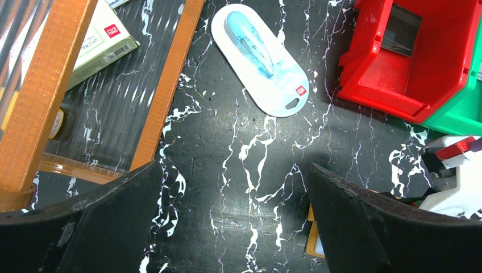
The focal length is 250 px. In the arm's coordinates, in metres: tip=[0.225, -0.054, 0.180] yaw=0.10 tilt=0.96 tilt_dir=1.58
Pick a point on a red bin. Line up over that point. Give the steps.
Red bin: at (409, 62)
Where the gripper would land: (217, 163)
Gap right in the image ~ 0.277 m
Gap up in the image ~ 0.144 m
Image right, in the arm's axes = (cos(yaw), sin(yaw)) = (cos(0.10), sin(0.10)) = (0.995, 0.100)
Image up, in the arm's axes = (-sin(yaw), cos(yaw)) = (-0.100, 0.995)
Move = gap right * image right + gap up * image up = 0.277 * (0.995, 0.100) + 0.144 * (-0.100, 0.995) = (0.261, 0.171) m
New position = tip + move = (0.225, -0.054) + (0.261, 0.171) = (0.486, 0.117) m
Distance to move = sqrt(0.261**2 + 0.171**2) = 0.312 m
Already lined up (within 0.02 m)? 0.312 >= 0.02, so no
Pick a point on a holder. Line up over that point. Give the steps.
Holder: at (311, 244)
Where the gripper would land: (217, 163)
Gap right in the image ~ 0.124 m
Gap up in the image ~ -0.107 m
Image right, in the arm's axes = (cos(yaw), sin(yaw)) = (cos(0.10), sin(0.10)) = (0.995, 0.100)
Image up, in the arm's axes = (-sin(yaw), cos(yaw)) = (-0.100, 0.995)
Move = gap right * image right + gap up * image up = 0.124 * (0.995, 0.100) + (-0.107) * (-0.100, 0.995) = (0.134, -0.094) m
New position = tip + move = (0.225, -0.054) + (0.134, -0.094) = (0.359, -0.148) m
Distance to move = sqrt(0.134**2 + (-0.094)**2) = 0.164 m
Already lined up (within 0.02 m)? 0.164 >= 0.02, so no
